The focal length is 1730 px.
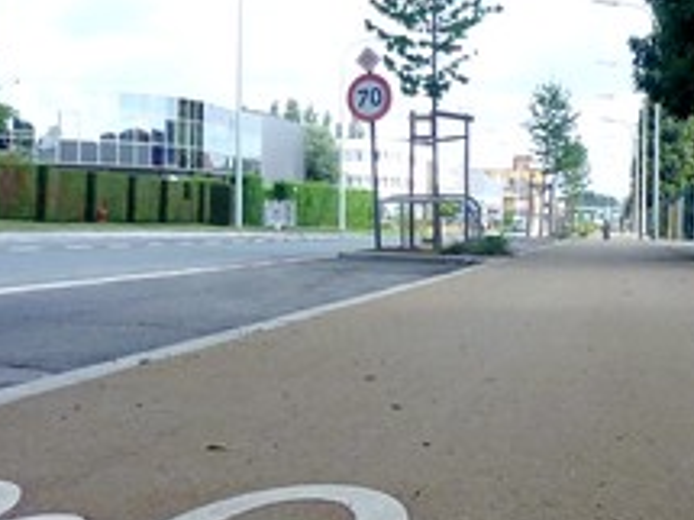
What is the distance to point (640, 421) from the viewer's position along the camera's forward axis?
717 centimetres

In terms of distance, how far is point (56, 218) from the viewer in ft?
218

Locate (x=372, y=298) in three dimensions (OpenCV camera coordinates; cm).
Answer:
(27, 38, 1696)

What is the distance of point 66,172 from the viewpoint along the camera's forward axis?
67973 mm

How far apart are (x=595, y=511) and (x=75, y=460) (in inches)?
79.6

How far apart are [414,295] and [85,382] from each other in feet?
30.1

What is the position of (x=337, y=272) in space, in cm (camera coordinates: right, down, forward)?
(-11, 19, 2493)

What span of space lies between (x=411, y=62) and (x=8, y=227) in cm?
1360

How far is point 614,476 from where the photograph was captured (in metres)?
5.74

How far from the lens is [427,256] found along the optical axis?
30339mm

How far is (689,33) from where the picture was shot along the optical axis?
3234 cm

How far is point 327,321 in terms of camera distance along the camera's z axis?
1329 cm

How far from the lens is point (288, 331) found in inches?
482

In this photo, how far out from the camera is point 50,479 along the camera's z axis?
584 cm

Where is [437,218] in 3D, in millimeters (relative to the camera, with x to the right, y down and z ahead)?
(1695, -769, 32027)
